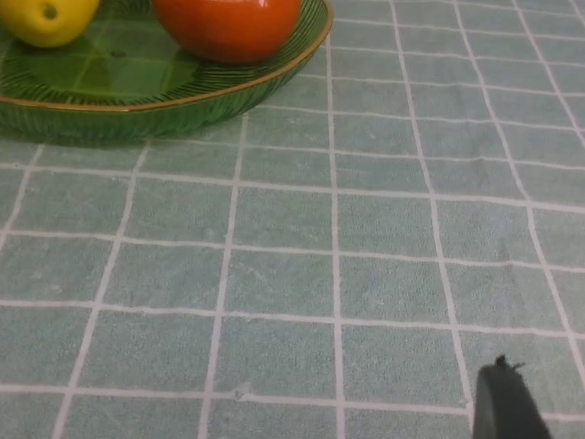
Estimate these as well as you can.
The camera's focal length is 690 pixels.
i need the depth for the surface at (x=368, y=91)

about 41.8 cm

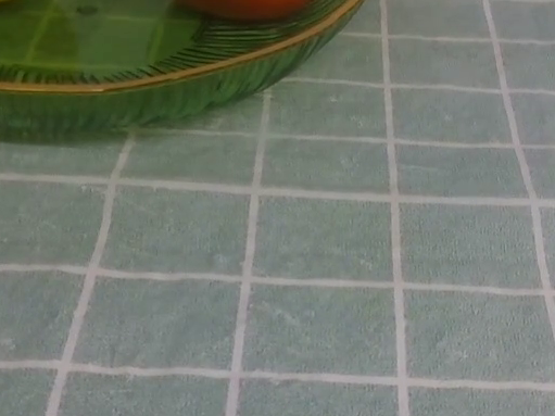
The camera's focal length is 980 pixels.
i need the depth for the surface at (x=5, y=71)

about 40.0 cm

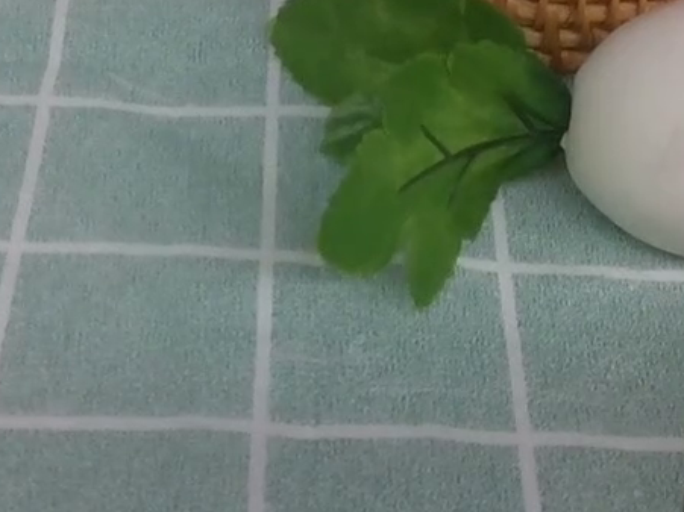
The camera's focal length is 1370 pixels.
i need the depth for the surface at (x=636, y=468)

about 24.1 cm

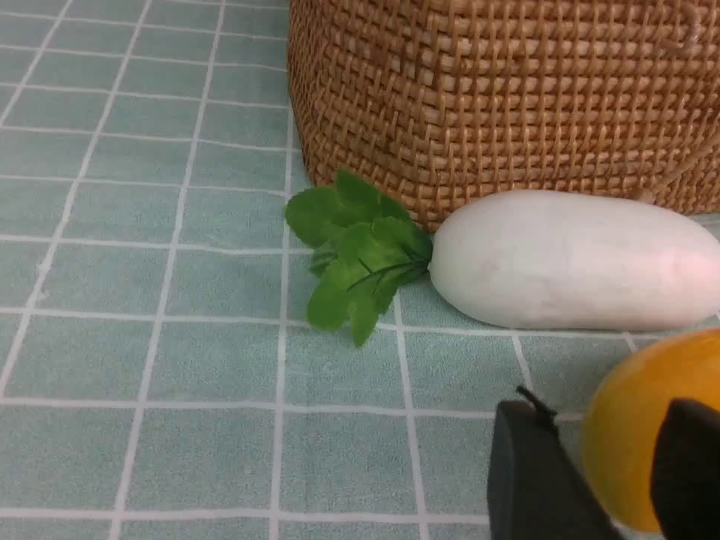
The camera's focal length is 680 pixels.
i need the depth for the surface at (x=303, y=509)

about 21.0 cm

